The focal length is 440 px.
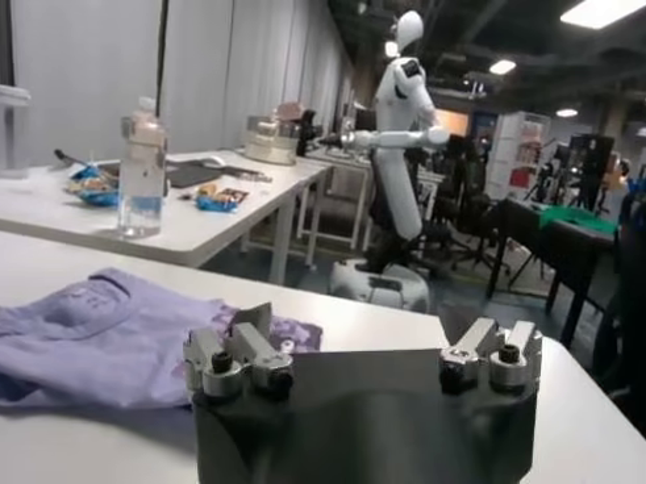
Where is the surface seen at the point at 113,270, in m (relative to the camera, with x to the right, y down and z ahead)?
(-0.247, 0.034, 0.544)

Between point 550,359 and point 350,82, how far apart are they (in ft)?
26.98

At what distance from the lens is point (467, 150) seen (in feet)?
12.42

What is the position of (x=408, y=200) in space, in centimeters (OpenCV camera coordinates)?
(45.1, -21.7, 225.8)

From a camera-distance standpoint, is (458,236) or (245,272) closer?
(245,272)

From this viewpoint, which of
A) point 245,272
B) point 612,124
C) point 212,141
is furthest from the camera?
point 612,124

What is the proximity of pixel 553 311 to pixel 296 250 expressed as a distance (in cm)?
203.6

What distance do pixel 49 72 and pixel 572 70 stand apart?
23.536ft

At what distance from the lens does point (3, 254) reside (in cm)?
61.7

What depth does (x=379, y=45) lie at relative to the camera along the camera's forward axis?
7.76 m

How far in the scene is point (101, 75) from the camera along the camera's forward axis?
2.53m

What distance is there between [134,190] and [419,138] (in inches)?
57.64

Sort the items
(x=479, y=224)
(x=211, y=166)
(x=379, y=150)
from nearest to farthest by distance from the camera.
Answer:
(x=211, y=166) < (x=379, y=150) < (x=479, y=224)

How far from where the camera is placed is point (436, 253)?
13.037 feet

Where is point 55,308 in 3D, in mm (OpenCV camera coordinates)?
(-251, 63, 437)

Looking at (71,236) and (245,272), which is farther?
(245,272)

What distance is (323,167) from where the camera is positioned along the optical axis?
8.343 ft

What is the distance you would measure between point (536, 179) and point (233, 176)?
4.50 metres

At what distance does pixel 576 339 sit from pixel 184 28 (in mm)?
3472

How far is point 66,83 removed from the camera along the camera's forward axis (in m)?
2.28

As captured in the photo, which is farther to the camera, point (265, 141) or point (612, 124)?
point (612, 124)

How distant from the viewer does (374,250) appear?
2.52 metres

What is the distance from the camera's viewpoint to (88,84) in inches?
95.97
